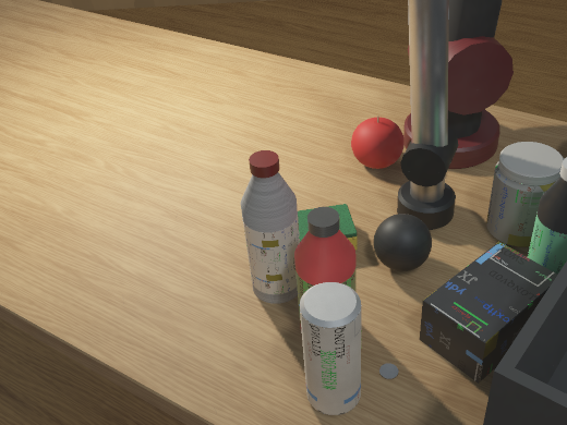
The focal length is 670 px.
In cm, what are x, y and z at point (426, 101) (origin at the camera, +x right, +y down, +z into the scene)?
(15.8, -12.2, 73.4)

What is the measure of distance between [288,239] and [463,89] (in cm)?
33.0

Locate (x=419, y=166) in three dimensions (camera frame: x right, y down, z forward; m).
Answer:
(0.159, -0.054, 0.780)

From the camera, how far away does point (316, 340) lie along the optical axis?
57.0 centimetres

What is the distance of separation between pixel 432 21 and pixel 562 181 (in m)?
0.206

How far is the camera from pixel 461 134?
3.021 ft

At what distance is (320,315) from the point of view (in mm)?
560

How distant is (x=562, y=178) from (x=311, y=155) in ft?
1.318

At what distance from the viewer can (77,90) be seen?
118.5 cm

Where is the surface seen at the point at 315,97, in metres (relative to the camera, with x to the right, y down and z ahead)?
(0.053, -0.191, 1.108)

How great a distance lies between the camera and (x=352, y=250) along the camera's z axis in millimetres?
650

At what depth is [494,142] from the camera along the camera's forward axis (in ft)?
3.026

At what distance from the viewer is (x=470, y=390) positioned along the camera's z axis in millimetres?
649

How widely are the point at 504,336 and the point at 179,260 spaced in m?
0.391

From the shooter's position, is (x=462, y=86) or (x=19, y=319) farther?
(x=462, y=86)

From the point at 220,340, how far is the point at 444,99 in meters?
0.360

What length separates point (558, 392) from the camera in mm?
445

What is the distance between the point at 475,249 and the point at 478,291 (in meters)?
0.146

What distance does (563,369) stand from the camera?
2.152 ft
